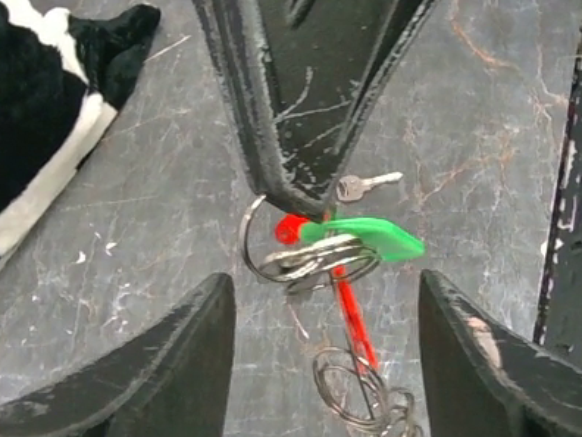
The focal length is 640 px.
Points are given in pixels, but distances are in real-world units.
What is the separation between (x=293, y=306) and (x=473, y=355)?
37.0 cm

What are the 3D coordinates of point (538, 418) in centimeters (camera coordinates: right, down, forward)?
(2.7, 2.2, 6.7)

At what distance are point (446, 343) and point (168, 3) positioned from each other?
25.30 inches

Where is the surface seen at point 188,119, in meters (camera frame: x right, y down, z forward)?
(-0.091, -0.089, 0.580)

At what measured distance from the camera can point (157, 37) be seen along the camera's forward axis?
0.65m

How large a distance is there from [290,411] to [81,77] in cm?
32.8

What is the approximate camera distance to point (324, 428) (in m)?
0.41

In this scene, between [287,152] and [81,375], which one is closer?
[81,375]

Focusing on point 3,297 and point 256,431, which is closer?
point 256,431

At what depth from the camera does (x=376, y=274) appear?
0.46m

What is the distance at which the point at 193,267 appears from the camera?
0.49 m

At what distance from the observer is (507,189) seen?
47.4 cm

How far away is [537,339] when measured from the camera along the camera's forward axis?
411mm

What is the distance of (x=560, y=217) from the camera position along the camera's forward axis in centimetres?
45.2

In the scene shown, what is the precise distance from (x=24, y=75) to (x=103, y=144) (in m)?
0.11

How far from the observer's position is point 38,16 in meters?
0.54

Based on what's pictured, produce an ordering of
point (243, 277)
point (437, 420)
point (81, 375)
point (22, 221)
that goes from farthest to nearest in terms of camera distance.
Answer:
point (22, 221), point (243, 277), point (437, 420), point (81, 375)

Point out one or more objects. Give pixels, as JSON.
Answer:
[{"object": "keyring", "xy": [284, 258]}]
